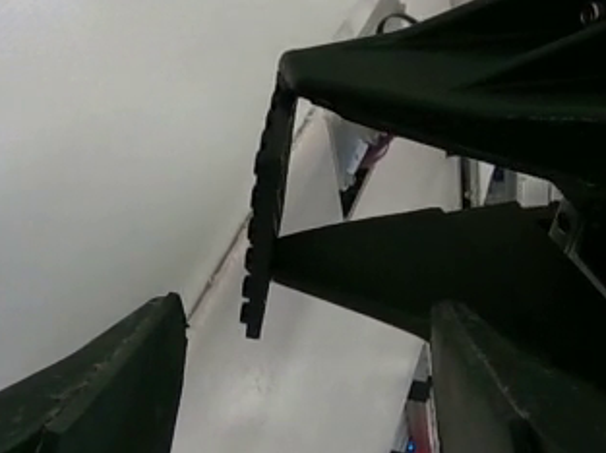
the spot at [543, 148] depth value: 0.142 m
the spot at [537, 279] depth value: 0.187 m
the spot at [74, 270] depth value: 0.335 m
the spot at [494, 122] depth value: 0.144 m
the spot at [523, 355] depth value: 0.108 m
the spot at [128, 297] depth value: 0.376 m
